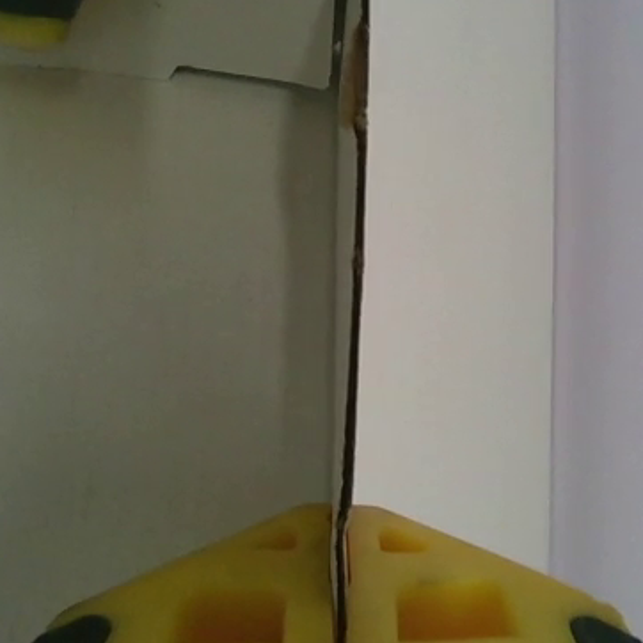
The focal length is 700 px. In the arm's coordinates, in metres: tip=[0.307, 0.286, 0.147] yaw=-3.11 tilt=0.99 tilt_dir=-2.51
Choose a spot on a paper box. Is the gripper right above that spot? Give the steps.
Paper box: at (457, 201)
Where the gripper would land: (176, 492)
Offset right in the picture: about 0.273 m
Offset up in the picture: about 0.085 m
Picture right, in the arm's axes = (cos(yaw), sin(yaw)) = (cos(-3.11), sin(-3.11)) = (-1.000, -0.032)
Picture up, in the arm's axes = (-sin(yaw), cos(yaw)) = (0.032, -1.000)
Move = offset right * picture right + offset up * picture up = 0.273 * (-1.000, -0.032) + 0.085 * (0.032, -1.000) = (-0.270, -0.094) m
Target = tip + move = (0.307, 0.286) + (-0.270, -0.094) = (0.037, 0.192) m
Distance to move = sqrt((-0.270)^2 + (-0.094)^2) = 0.286 m
Lined up (within 0.02 m)? 0.286 >= 0.02, so no
